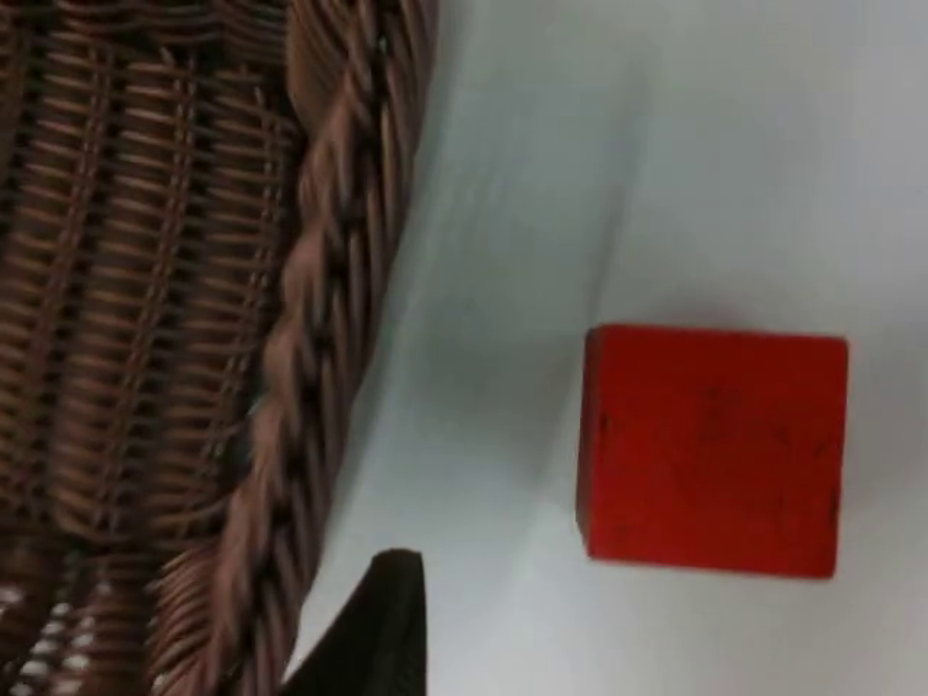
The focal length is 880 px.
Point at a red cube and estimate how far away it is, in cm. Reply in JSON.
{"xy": [709, 451], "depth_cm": 17.9}
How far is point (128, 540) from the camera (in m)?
0.22
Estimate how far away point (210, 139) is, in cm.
22.0
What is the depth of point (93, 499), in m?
0.22
